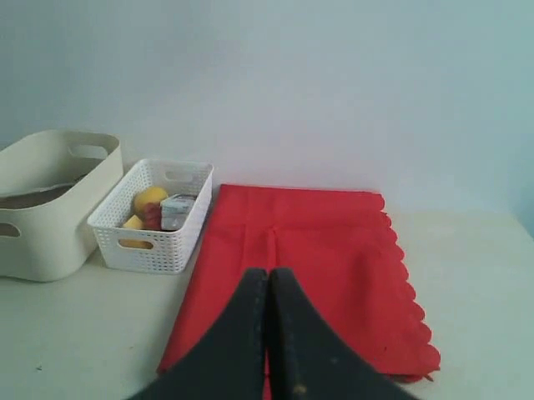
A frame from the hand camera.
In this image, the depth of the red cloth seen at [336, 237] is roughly 69.2 cm.
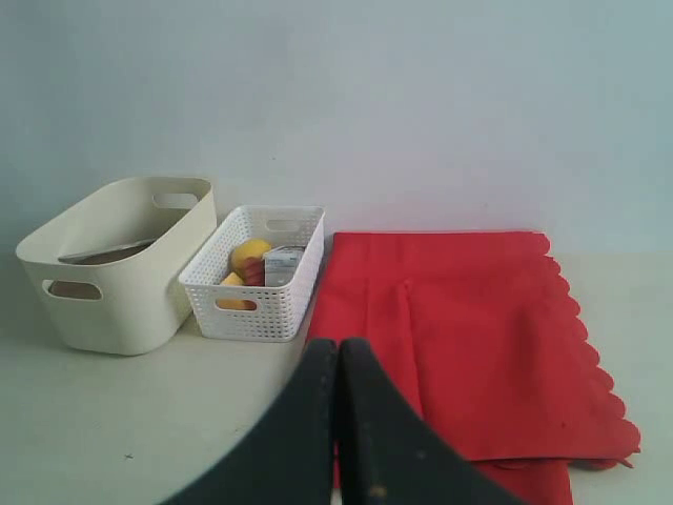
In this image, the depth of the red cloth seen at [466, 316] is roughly 64.0 cm.
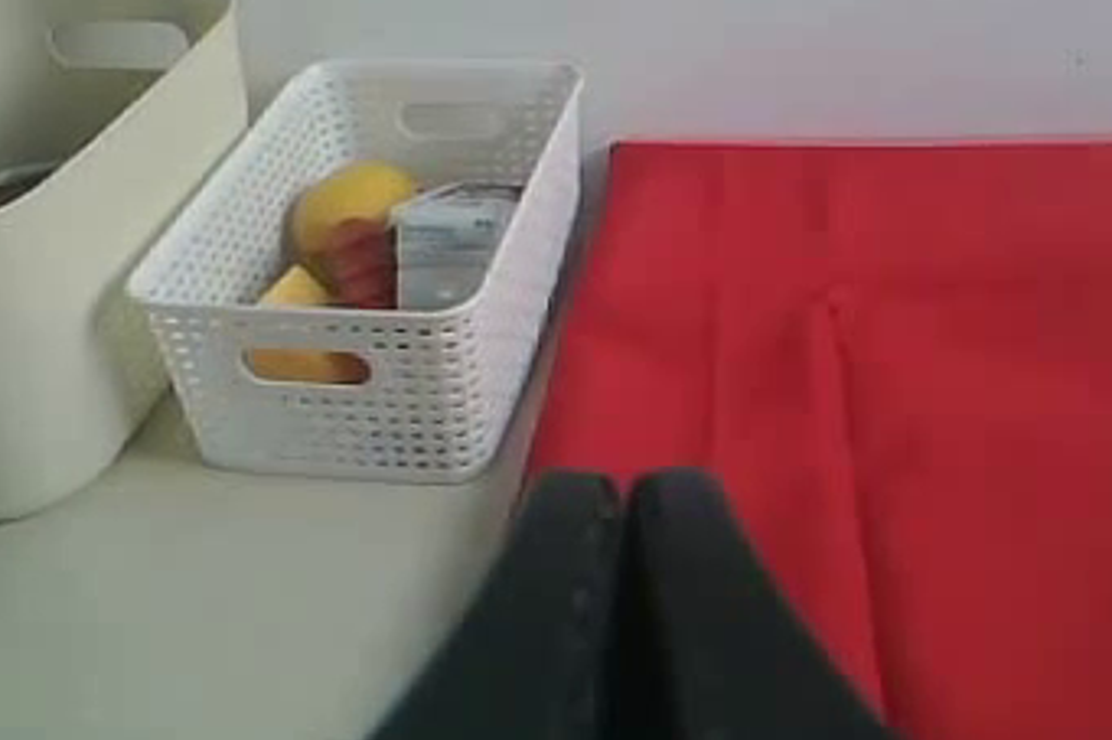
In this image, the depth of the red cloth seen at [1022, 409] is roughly 63.7 cm.
